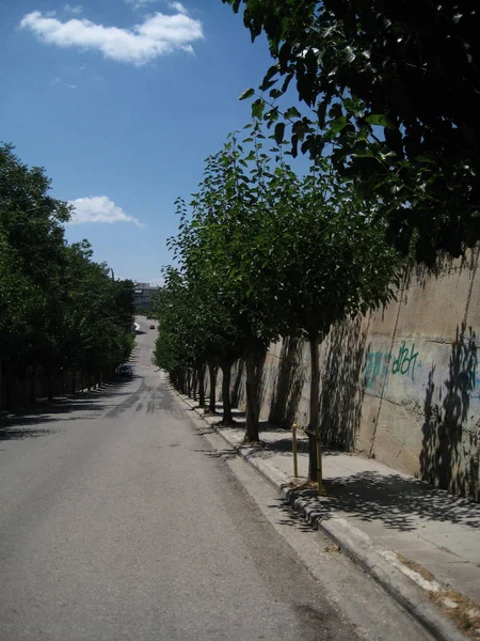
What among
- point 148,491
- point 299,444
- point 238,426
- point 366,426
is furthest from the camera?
point 238,426

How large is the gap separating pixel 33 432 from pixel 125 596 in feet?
55.5

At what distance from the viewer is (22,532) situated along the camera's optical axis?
709cm

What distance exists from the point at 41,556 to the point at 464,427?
548 cm

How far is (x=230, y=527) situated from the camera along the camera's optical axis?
765cm

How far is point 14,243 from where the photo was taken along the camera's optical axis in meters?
30.3

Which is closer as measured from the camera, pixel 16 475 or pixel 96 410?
pixel 16 475

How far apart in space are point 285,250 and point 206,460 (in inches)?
252

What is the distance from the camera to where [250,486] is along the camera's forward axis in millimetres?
10695

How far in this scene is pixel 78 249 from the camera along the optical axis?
201ft

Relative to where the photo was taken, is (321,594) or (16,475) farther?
(16,475)

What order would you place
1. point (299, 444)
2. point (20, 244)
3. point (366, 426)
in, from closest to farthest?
point (366, 426)
point (299, 444)
point (20, 244)

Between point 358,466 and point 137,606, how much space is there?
23.7ft

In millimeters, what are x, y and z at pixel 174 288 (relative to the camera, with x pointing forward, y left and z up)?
(22875, 2317, 1112)

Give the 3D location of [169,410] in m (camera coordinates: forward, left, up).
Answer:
(33.06, 3.62, -4.60)

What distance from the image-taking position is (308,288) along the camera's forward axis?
927 centimetres

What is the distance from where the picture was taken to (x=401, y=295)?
454 inches

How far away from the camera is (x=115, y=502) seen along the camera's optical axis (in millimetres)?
8875

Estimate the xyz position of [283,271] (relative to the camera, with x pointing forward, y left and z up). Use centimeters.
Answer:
(922, -61, 69)

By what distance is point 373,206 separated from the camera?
26.8ft

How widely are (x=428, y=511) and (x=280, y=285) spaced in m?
3.61

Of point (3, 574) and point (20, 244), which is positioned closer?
point (3, 574)

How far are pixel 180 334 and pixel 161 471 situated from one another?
1277 centimetres
